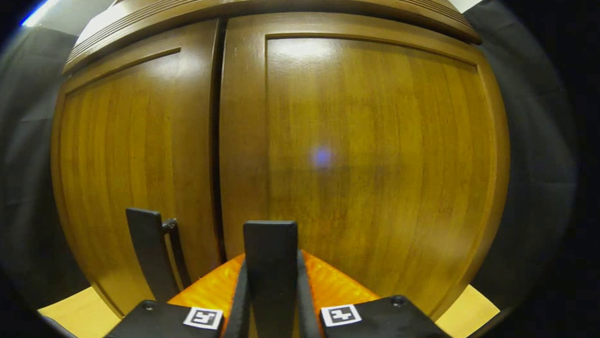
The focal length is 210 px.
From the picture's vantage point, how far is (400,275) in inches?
6.72

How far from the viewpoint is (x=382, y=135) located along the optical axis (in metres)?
0.158

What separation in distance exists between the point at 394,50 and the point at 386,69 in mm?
31

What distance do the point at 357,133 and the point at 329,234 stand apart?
0.312 ft

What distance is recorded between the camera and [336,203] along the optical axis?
162 millimetres

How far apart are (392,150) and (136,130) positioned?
0.237 metres

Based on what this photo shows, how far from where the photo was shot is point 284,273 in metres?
0.114

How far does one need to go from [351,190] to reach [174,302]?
0.486 ft

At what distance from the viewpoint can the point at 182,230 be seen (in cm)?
15.3

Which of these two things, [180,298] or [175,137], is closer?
[180,298]

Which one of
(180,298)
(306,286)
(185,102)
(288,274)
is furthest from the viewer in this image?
(185,102)

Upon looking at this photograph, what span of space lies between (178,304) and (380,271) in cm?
17.7

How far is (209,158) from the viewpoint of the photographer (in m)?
0.151

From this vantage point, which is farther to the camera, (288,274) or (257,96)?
(257,96)

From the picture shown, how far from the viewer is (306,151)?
15.8cm

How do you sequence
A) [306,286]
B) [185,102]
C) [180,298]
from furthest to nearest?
[185,102], [306,286], [180,298]

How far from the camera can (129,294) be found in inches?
6.65

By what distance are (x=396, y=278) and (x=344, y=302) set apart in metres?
0.142

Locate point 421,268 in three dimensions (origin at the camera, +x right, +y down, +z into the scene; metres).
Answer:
(0.138, 0.121, 0.171)

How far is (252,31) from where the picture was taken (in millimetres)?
144

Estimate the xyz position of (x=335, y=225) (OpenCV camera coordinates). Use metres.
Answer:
(0.030, 0.052, 0.163)

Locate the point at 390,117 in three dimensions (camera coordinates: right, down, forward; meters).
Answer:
(0.078, -0.048, 0.157)
